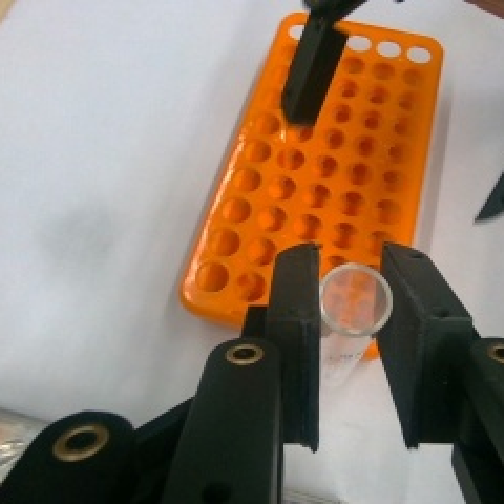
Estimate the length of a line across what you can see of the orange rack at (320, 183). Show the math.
Physical size ≈ 12.5 cm
Edges: (232, 146), (416, 214)
Size in pixels = √((416 − 232)² + (214 − 146)²) = 196 px
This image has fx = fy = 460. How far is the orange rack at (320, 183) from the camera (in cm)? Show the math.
Distance = focal length × physical size / size in pixels = 460 × 12.5 / 196 = 29.3 cm
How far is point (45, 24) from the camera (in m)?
0.41
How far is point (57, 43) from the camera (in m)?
0.40
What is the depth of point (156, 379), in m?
0.29
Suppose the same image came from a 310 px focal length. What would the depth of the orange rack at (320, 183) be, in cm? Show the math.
Distance = focal length × physical size / size in pixels = 310 × 12.5 / 196 = 19.8 cm
